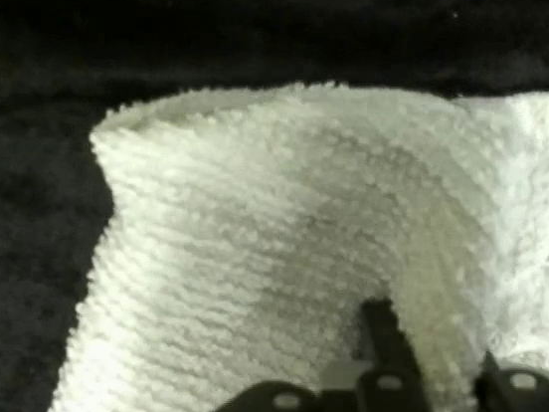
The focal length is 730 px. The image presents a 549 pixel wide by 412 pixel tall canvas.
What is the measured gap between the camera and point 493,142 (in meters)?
0.16

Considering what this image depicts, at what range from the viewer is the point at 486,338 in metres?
0.14

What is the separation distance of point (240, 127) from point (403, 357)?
64 mm

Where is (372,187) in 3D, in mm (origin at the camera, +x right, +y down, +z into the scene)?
(22, -4, 163)

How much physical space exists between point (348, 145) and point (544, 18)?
63 mm

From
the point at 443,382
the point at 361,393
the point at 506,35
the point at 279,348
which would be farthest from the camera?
the point at 506,35

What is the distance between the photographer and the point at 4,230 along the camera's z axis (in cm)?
18.4

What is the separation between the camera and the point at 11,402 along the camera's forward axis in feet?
0.68

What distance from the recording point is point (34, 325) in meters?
0.20

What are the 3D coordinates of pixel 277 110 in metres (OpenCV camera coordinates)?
(0.001, -0.021, 0.167)

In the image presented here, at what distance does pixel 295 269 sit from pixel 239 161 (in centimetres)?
2.8

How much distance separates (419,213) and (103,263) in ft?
0.25

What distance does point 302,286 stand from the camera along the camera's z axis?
6.49 inches

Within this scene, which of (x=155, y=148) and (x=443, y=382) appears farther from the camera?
(x=155, y=148)

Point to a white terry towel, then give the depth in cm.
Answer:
(221,278), 16.8 cm

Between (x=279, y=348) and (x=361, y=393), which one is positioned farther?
(x=279, y=348)

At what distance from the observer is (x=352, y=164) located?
0.539 ft

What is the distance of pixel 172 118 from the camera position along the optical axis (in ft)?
0.56
